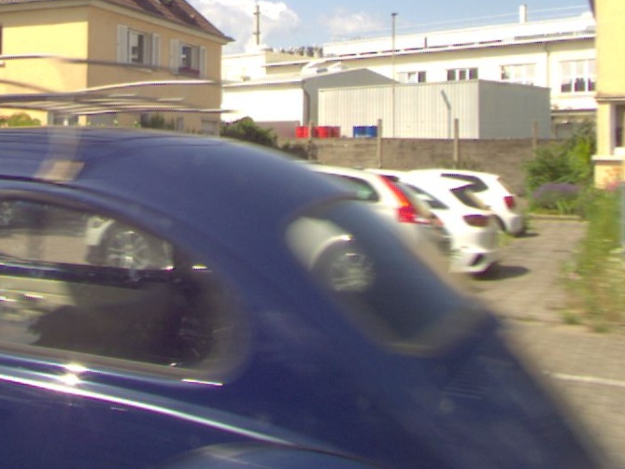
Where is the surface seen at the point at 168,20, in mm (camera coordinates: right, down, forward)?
(-5403, -7711, 33766)

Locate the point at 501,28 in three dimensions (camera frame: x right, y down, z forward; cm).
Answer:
(1561, -1716, 8303)

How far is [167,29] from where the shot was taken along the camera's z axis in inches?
1367

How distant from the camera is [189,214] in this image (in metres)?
2.14

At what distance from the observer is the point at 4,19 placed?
30213 millimetres

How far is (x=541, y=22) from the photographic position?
265ft

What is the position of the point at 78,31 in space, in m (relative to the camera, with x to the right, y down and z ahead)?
(-7.77, -6.44, 29.32)

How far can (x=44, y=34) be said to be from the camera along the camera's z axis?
2972 cm

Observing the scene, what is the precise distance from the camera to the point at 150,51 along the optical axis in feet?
110

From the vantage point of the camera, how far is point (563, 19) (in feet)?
260

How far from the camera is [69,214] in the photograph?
216 centimetres

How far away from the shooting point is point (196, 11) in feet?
129

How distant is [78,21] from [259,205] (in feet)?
95.0
